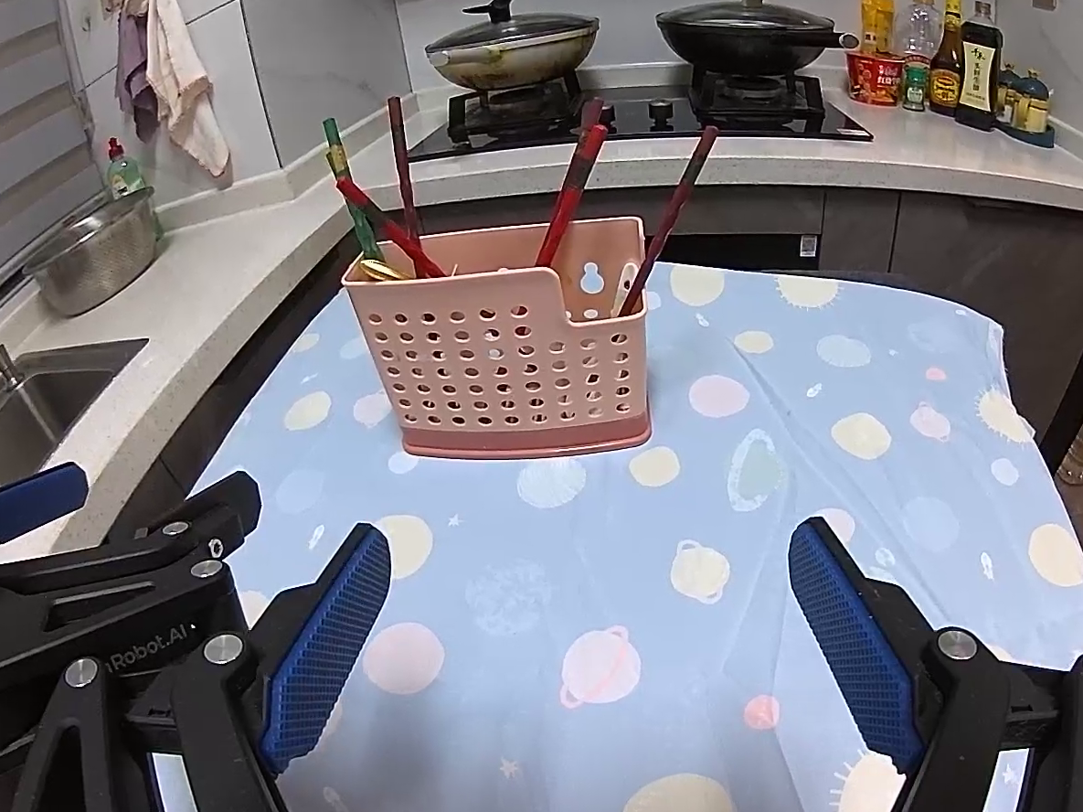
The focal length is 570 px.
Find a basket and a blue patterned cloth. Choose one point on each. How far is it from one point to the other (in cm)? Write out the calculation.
Basket: at (504, 357), depth ≈ 34.6 cm
Blue patterned cloth: at (589, 738), depth ≈ 23.9 cm
Offset across the image ≈ 19.7 cm
Depth offset = 34.6 - 23.9 = 10.7 cm
Straight-line distance = √(offset across the image² + depth offset²) = √(19.7² + 10.7²) = 22.4 cm
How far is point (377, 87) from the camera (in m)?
1.038
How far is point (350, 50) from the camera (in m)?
0.912
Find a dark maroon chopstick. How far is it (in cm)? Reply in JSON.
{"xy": [397, 114], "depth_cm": 32.7}
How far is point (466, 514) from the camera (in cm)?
35.9
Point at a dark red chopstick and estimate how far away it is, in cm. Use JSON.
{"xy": [706, 139], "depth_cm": 32.0}
